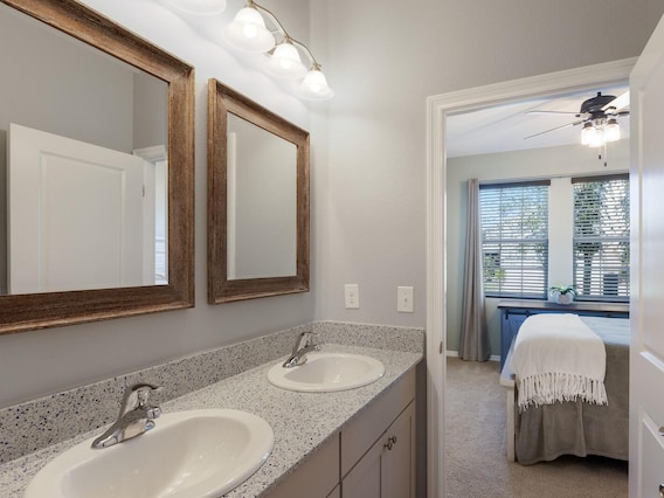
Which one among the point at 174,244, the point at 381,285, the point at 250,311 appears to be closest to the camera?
the point at 174,244

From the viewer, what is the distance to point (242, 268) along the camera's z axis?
1.56 meters

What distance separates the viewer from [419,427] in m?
1.83

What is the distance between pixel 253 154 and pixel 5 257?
3.06 feet

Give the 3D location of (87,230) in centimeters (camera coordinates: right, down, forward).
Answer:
(-63, -5, 103)

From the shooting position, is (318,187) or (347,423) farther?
(318,187)

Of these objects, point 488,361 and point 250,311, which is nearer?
point 250,311

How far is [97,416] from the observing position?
1014 mm

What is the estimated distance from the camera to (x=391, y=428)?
147cm

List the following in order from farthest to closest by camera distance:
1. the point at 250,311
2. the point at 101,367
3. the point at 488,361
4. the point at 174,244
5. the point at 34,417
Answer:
the point at 488,361 > the point at 250,311 > the point at 174,244 > the point at 101,367 > the point at 34,417

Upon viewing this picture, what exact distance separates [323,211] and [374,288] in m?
0.47

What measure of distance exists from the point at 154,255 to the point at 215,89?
62 centimetres

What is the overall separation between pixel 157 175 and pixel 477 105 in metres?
1.33

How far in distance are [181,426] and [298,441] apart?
324 mm

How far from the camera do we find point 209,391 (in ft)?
4.29

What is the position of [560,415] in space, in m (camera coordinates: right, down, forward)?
(1.40, 1.02, 2.41)

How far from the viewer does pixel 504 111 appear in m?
3.47

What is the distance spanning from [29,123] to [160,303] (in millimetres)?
561

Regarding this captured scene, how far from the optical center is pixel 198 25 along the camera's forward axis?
4.35ft

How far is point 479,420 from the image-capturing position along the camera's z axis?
3.06 m

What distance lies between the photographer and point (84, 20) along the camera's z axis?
1009 mm

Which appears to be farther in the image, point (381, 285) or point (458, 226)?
point (458, 226)

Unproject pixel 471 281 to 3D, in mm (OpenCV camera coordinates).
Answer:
(1681, 386, 4761)
